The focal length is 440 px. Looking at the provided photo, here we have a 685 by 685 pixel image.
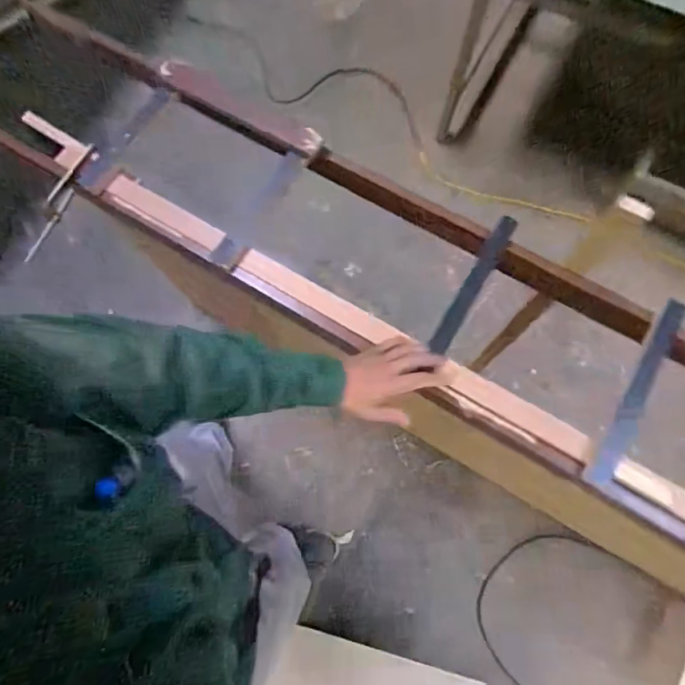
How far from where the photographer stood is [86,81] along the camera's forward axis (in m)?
1.390

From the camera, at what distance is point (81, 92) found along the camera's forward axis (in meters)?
1.400

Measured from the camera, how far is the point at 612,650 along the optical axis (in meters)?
1.318

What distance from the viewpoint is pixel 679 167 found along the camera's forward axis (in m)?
1.355

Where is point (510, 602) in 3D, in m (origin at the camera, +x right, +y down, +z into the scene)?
(0.579, 0.895, 1.527)

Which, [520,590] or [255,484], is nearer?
[255,484]

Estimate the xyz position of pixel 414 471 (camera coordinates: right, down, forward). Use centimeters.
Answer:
(22.2, 39.6, 136.8)

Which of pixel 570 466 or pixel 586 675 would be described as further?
pixel 586 675

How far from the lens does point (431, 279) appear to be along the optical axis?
5.005 feet

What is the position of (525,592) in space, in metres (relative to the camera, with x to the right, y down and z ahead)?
(0.635, 0.867, 1.540)

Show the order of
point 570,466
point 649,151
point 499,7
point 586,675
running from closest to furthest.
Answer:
point 570,466 → point 586,675 → point 649,151 → point 499,7

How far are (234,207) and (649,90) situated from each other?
134.7 centimetres

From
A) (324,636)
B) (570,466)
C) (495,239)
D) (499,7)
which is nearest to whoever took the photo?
(570,466)

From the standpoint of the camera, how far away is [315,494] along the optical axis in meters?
1.337

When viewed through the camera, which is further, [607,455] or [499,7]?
[499,7]

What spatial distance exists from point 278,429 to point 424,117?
4.328ft

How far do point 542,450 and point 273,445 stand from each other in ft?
2.901

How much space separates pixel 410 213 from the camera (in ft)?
2.670

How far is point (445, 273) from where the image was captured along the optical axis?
1.511 meters

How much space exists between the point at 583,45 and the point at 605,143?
0.327 m

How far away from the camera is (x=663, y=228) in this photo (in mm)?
1481

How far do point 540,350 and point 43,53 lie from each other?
1.764m

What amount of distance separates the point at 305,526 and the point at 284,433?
27.9 centimetres
